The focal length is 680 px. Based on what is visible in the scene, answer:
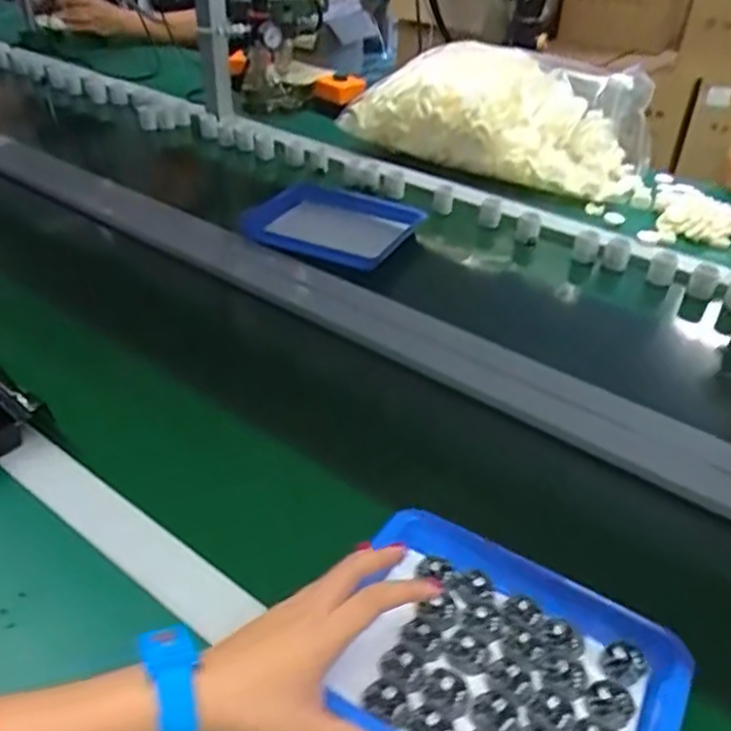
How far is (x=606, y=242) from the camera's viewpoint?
2.854 ft

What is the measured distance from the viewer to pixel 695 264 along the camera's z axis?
2.734 ft

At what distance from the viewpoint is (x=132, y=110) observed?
49.47 inches

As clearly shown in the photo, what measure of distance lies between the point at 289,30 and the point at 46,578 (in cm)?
95.9

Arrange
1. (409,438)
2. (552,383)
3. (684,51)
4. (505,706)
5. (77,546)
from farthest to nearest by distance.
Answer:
(684,51)
(409,438)
(552,383)
(77,546)
(505,706)

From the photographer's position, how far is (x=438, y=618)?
18.10 inches

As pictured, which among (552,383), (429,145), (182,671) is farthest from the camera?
(429,145)

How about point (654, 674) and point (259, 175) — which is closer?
point (654, 674)

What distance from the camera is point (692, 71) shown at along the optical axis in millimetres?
2329

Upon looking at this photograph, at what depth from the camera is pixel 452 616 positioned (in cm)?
46.2

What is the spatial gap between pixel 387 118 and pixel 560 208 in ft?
0.98

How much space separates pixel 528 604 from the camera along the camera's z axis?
0.47 m

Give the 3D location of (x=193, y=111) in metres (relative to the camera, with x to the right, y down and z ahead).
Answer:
(-0.305, -0.452, 1.213)

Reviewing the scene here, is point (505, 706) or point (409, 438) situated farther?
point (409, 438)

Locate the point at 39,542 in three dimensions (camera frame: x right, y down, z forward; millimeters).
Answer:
(-236, 129, 495)

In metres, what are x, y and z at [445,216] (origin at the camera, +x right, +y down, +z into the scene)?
(0.118, -0.219, 1.004)

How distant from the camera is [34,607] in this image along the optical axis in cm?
46.4

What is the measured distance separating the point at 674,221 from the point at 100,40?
1060mm

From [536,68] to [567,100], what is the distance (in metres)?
0.07

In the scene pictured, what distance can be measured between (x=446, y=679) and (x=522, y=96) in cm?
85.9

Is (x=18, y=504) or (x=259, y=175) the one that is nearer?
(x=18, y=504)

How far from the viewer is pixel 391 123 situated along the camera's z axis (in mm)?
1055

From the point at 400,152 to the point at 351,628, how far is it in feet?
2.88
